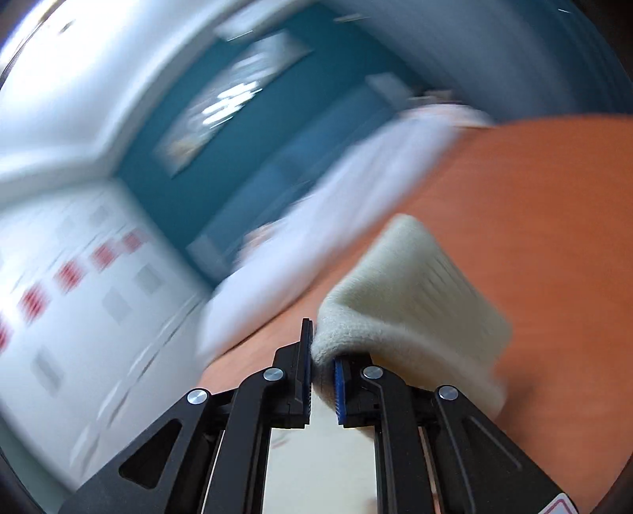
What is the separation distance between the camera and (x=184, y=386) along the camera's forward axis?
1261 mm

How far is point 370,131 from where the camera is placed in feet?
4.687

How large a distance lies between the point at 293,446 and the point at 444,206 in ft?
2.454

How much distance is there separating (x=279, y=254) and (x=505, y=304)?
887 millimetres

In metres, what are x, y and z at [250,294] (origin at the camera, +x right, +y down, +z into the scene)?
(-0.279, 0.120, 0.995)

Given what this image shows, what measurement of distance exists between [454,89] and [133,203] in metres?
2.614

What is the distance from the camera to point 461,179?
29.88 inches

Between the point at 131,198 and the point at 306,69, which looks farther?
the point at 131,198

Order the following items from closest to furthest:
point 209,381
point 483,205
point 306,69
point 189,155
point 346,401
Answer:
point 346,401
point 483,205
point 209,381
point 306,69
point 189,155

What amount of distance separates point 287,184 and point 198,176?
69.7cm

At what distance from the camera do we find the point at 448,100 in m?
1.209

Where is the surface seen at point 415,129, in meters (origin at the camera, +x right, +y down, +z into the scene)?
(0.474, -0.657, 0.978)

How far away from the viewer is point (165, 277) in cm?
159.2

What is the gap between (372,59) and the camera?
1.259 metres

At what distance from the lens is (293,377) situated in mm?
79

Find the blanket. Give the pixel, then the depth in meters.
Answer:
[422, 296], 0.127 meters

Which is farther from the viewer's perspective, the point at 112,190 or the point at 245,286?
the point at 112,190

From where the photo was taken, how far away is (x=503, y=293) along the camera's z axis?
0.285m
